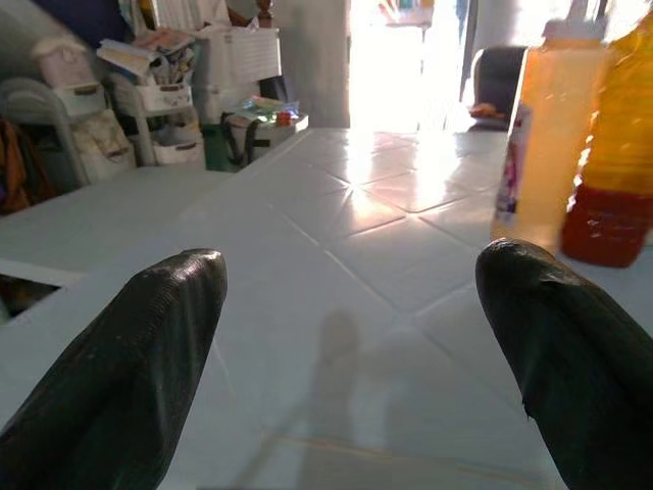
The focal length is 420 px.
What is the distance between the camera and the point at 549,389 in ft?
0.240

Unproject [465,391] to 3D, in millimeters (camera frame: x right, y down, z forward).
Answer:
(66, 72, 202)

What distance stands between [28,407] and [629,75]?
348 mm

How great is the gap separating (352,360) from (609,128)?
0.242 metres

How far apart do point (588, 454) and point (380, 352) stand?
0.544 ft

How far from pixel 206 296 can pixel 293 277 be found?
21.3cm

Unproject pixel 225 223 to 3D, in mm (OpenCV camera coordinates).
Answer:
(-100, -20, 399)

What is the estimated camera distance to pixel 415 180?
52.2 centimetres

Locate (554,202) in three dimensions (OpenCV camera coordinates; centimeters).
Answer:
(16.7, -3.0, 30.9)

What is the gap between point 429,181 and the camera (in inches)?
20.37

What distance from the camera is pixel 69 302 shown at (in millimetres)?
277

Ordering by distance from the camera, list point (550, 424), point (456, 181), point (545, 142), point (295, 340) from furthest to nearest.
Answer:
point (456, 181)
point (545, 142)
point (295, 340)
point (550, 424)

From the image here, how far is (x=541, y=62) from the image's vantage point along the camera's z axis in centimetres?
29.1

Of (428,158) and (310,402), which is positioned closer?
(310,402)

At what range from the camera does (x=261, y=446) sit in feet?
0.583

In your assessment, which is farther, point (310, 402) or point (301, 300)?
point (301, 300)

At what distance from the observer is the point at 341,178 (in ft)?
1.735

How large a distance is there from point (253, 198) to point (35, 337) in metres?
0.256

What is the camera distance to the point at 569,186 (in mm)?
308

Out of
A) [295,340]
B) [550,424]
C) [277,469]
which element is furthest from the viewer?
[295,340]

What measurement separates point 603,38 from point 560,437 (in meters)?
0.291

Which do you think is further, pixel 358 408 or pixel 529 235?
pixel 529 235

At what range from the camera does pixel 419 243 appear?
13.85 inches
